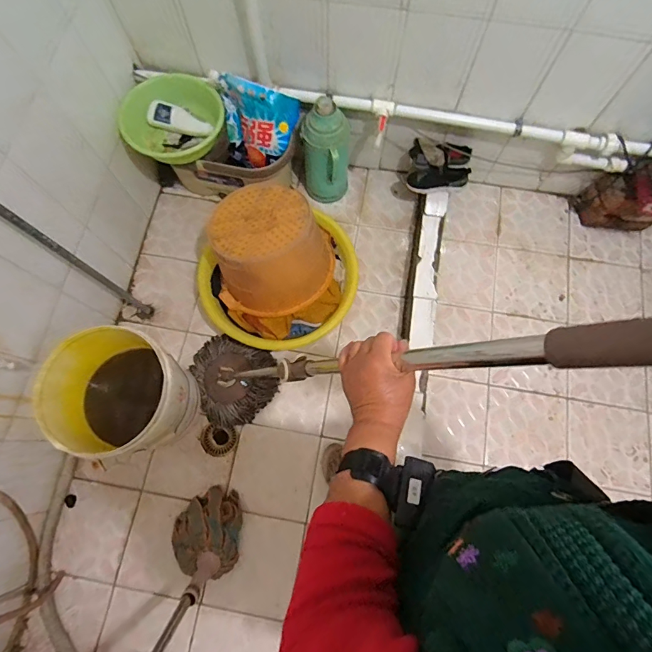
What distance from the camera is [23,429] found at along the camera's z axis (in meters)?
1.046

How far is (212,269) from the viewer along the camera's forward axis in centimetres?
125.9

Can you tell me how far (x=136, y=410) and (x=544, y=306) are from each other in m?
1.462

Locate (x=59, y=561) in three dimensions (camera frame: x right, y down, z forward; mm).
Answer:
(-735, 650, 1124)

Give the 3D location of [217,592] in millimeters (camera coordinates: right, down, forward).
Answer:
(-296, 730, 1114)

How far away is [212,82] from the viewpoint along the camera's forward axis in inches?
46.79

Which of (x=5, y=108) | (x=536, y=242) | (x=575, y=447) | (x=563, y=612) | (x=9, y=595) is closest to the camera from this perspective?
(x=563, y=612)

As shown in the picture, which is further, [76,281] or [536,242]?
[536,242]

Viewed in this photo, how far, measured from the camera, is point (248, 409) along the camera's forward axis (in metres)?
1.258

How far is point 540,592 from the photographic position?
20.2 cm

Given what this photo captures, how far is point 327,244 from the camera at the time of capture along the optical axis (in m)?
1.227

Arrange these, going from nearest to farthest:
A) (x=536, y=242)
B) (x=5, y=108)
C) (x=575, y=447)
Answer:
1. (x=5, y=108)
2. (x=575, y=447)
3. (x=536, y=242)

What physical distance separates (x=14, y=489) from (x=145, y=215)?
2.912 ft

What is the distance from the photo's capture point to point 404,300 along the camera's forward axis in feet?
4.384

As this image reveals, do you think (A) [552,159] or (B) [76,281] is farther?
(A) [552,159]

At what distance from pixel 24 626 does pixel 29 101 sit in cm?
133.0

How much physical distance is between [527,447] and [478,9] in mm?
1169

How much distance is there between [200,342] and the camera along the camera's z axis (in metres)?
1.341

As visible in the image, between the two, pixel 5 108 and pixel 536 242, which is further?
pixel 536 242

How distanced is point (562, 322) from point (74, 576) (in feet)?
5.404

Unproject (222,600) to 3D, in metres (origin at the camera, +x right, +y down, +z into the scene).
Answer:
(-0.283, 0.748, 1.110)

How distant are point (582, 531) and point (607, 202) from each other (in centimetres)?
144.2

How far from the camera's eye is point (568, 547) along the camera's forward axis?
22.8 centimetres
